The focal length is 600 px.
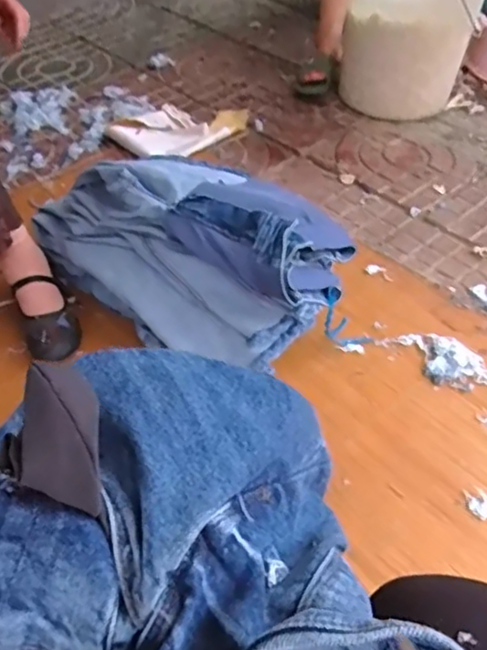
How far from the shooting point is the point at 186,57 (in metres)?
1.96

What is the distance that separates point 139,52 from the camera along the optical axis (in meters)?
2.07

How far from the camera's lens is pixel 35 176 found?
1.47 m

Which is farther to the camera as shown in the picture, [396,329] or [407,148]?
[407,148]

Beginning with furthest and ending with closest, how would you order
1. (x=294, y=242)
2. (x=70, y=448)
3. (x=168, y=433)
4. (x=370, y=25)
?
(x=370, y=25) → (x=294, y=242) → (x=168, y=433) → (x=70, y=448)

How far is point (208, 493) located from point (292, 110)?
1536 mm

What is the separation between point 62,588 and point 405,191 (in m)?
1.23

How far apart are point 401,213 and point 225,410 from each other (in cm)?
106.8

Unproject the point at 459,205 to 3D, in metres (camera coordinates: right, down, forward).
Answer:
(0.439, -0.242, 1.281)

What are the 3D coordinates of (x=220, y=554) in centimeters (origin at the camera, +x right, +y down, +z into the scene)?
(-0.9, 9.5, 24.5)

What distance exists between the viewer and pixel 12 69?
2.08 m

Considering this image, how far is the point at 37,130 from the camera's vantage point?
165.3cm

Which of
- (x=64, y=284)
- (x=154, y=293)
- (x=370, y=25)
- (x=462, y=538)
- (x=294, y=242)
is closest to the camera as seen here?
(x=462, y=538)

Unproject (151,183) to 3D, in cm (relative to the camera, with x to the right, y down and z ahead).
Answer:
(-14.3, -21.7, 94.5)

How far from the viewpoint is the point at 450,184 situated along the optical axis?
133.9 cm

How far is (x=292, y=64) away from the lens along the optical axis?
6.164ft

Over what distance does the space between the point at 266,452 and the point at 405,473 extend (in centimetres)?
56.8

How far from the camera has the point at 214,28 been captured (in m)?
2.17

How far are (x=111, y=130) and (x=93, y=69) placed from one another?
59.3cm

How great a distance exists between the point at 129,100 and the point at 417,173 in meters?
0.84

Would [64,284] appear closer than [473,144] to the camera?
Yes

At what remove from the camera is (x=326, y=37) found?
174.3 cm

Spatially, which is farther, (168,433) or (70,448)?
(168,433)
